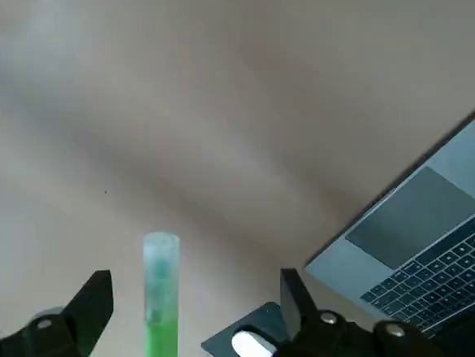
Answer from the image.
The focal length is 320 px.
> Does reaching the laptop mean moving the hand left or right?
right
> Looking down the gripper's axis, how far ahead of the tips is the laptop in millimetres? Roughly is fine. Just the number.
254
